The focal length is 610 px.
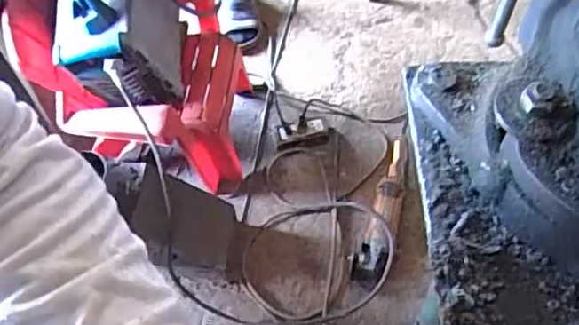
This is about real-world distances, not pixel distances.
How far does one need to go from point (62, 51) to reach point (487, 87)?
3.000 ft

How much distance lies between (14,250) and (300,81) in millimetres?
1381

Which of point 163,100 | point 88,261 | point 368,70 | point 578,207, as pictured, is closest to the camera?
point 88,261

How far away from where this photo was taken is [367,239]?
4.244 ft

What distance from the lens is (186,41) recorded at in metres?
1.45

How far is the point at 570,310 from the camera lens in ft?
1.16

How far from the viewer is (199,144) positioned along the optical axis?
1.38m

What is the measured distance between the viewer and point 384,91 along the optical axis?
5.196 feet

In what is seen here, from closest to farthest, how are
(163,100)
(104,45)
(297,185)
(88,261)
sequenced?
(88,261) → (104,45) → (163,100) → (297,185)

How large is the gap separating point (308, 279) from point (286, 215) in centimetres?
15.4

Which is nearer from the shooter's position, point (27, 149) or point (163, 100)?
point (27, 149)

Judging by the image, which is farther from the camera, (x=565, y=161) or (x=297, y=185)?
(x=297, y=185)

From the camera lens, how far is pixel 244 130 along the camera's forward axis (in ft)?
4.95

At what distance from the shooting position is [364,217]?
1.37m

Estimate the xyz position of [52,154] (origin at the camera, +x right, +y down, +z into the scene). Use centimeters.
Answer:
(-11.6, -0.4, 30.2)

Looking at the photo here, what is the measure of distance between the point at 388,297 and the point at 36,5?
888mm

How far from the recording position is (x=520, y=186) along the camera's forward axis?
1.189 feet

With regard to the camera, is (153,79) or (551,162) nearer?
(551,162)

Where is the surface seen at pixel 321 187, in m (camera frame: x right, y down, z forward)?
(0.077, 0.060, 1.459)

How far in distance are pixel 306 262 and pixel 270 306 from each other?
126 millimetres

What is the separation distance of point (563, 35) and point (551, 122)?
5.5 cm

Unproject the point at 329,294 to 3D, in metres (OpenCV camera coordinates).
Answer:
(0.084, 0.281, 1.306)

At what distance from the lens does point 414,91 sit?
425 millimetres
